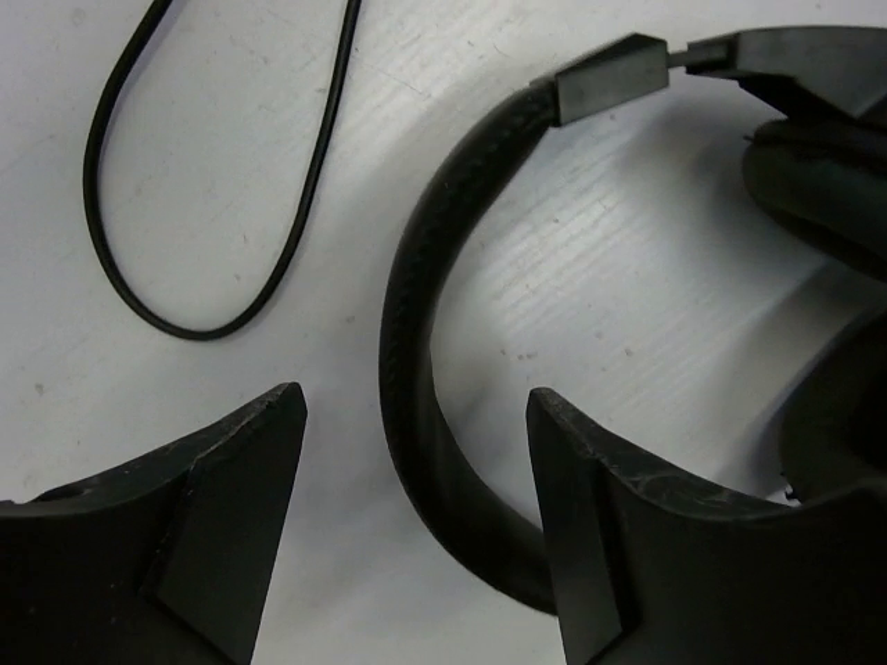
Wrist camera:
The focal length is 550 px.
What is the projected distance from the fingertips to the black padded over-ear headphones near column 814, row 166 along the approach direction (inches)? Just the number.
0.9
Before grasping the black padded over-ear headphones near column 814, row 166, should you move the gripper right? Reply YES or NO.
YES
